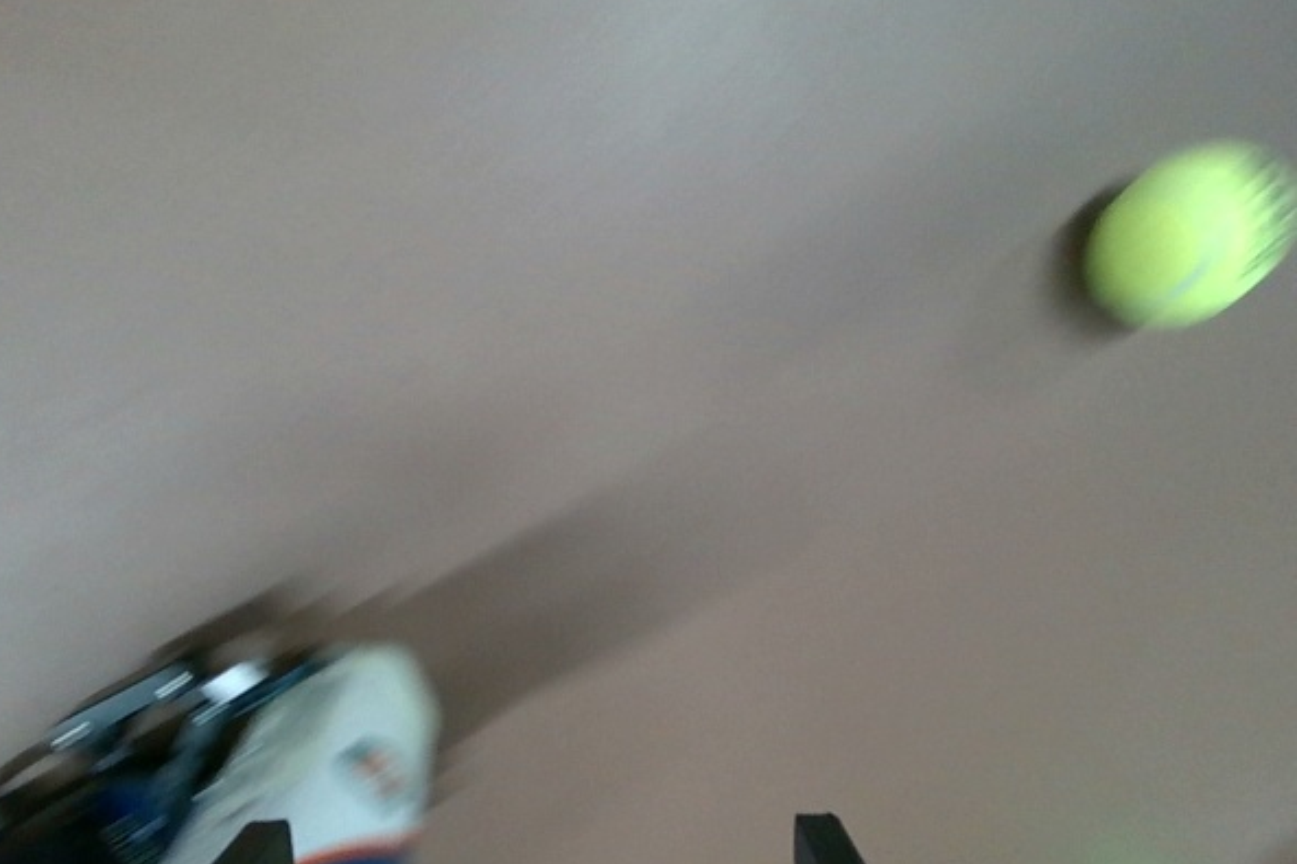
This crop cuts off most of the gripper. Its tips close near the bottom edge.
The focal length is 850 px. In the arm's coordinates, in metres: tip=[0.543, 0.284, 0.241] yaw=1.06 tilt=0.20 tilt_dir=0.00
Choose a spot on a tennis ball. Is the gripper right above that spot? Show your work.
Tennis ball: at (1201, 224)
Spot straight below the gripper: (522, 502)
Gap right in the picture: about 0.279 m
Gap up in the picture: about 0.120 m
Picture right, in the arm's axes = (cos(yaw), sin(yaw)) = (cos(1.06), sin(1.06)) = (0.489, 0.872)
Picture up, in the arm's axes = (-sin(yaw), cos(yaw)) = (-0.872, 0.489)
Move = gap right * picture right + gap up * picture up = 0.279 * (0.489, 0.872) + 0.120 * (-0.872, 0.489) = (0.032, 0.302) m
New position = tip + move = (0.543, 0.284) + (0.032, 0.302) = (0.575, 0.586) m
Length of the move = sqrt(0.032^2 + 0.302^2) = 0.304 m
Lined up (within 0.02 m)? 0.304 >= 0.02, so no
